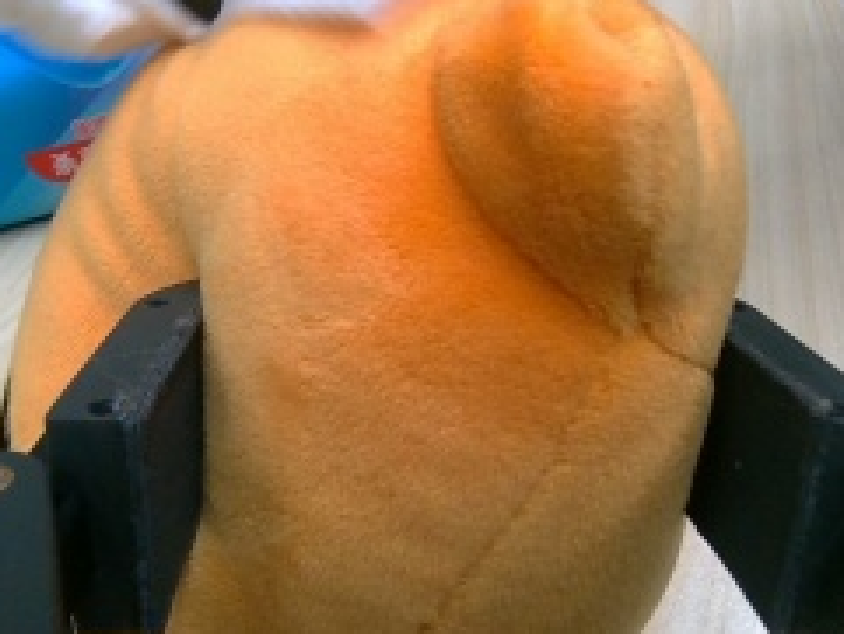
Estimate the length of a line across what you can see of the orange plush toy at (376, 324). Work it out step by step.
Actual size ~ 8.3 cm
Edge pixels: (22, 324), (726, 324)
Size in pixels = 726 - 22 = 704 px
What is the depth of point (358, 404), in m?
0.072
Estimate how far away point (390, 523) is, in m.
0.071
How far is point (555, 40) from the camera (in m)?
0.063
